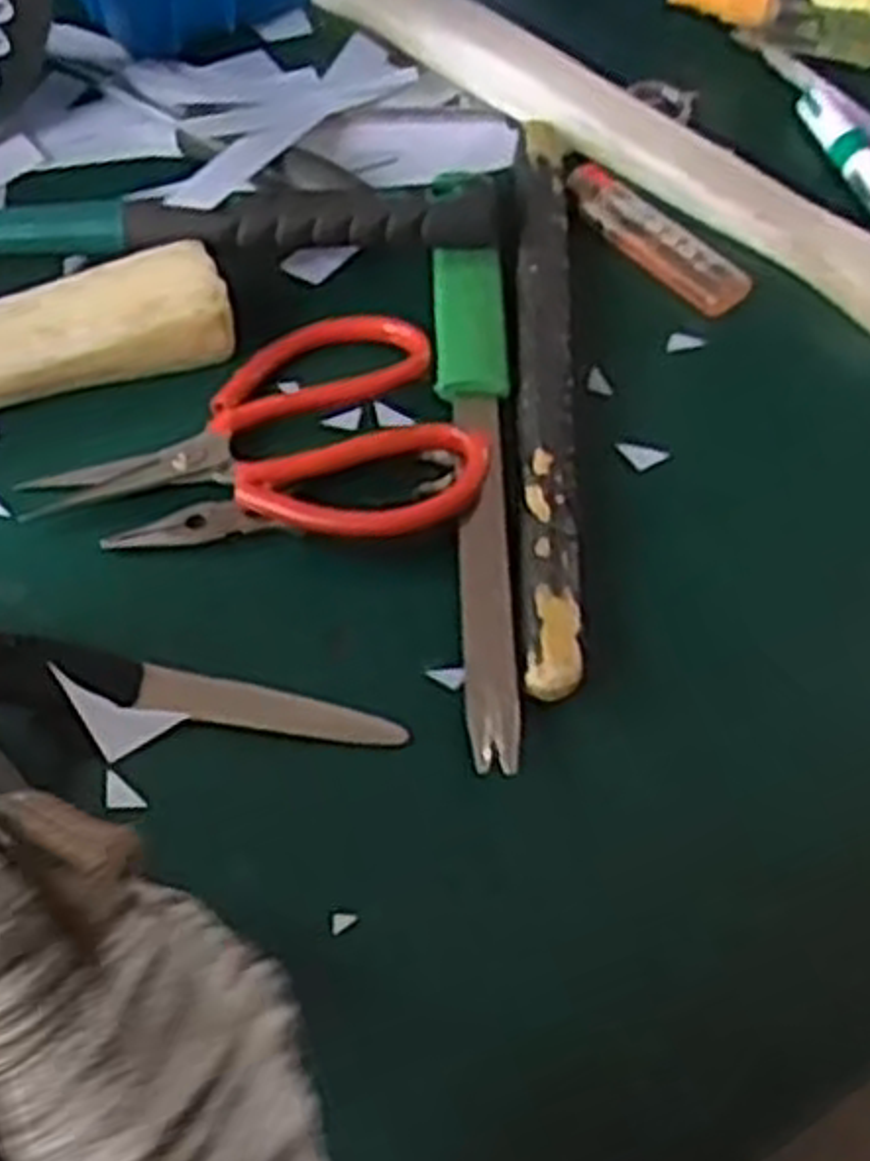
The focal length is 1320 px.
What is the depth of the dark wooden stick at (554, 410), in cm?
47.8
